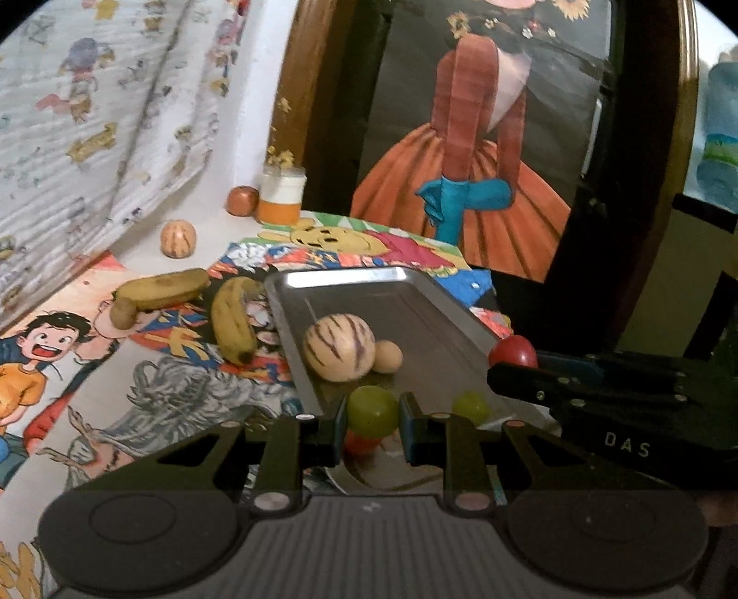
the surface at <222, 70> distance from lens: 40.2 centimetres
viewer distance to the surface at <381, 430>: 13.8 centimetres
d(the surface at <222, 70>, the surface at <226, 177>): 23.5 centimetres
